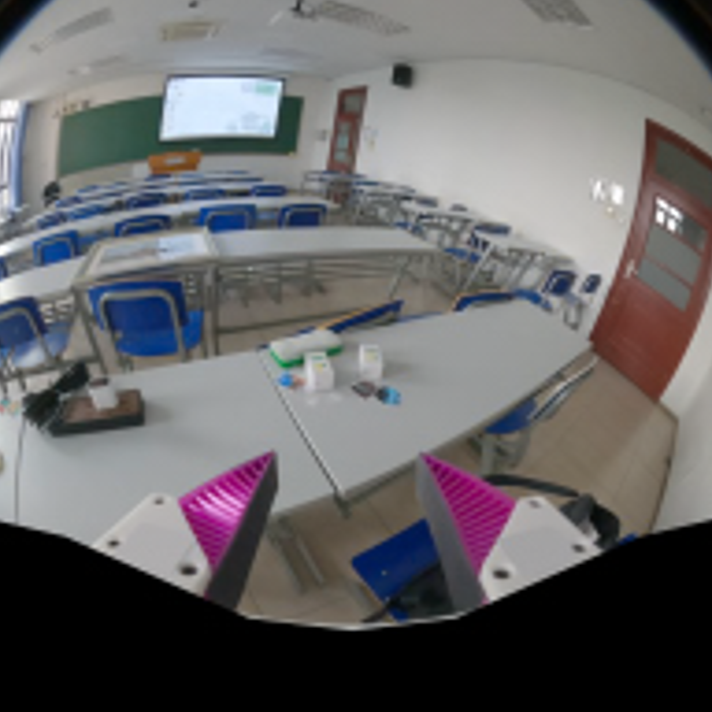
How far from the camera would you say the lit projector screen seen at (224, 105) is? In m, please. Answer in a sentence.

That's 4.722 m.

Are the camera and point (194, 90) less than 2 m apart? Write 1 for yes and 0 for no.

0

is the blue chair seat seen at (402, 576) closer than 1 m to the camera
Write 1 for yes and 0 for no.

1

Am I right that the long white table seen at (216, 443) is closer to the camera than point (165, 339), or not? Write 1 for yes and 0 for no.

1

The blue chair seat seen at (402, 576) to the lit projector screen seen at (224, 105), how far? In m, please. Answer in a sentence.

I'd say 7.500 m.

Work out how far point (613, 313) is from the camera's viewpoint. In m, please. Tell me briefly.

Roughly 2.705 m.

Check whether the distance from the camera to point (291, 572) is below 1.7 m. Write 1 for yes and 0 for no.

1

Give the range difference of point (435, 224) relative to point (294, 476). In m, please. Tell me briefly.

About 3.105 m further away.

